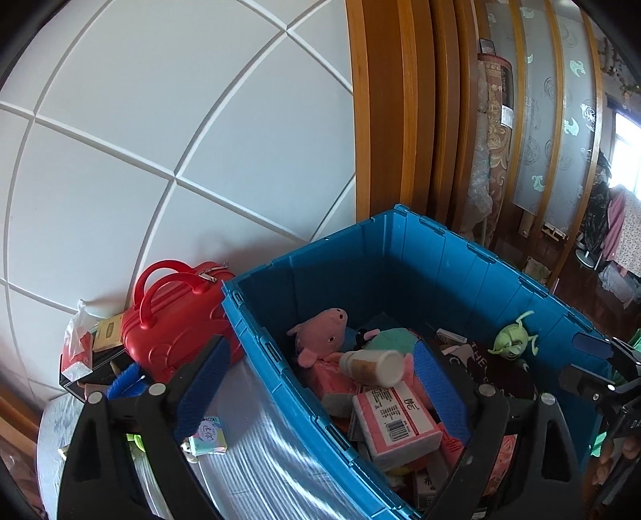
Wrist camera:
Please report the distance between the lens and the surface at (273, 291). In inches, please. Roughly 16.7 inches
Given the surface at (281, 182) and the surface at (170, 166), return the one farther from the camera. The surface at (281, 182)
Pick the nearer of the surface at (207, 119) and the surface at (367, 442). The surface at (367, 442)
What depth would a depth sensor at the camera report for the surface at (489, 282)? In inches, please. Roughly 14.7 inches
